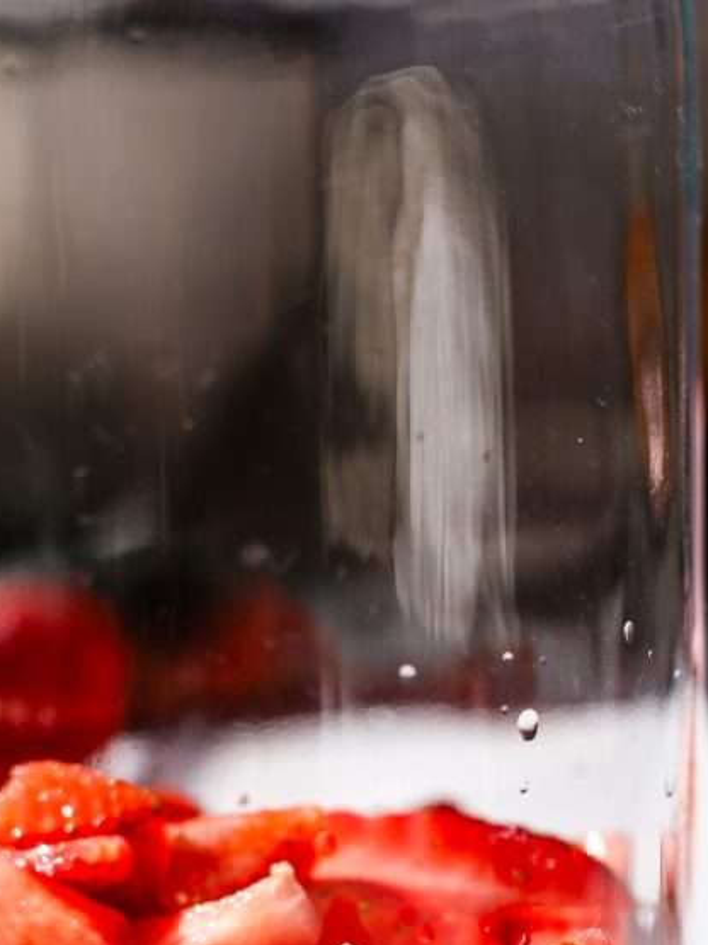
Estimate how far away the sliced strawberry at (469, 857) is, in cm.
51.6
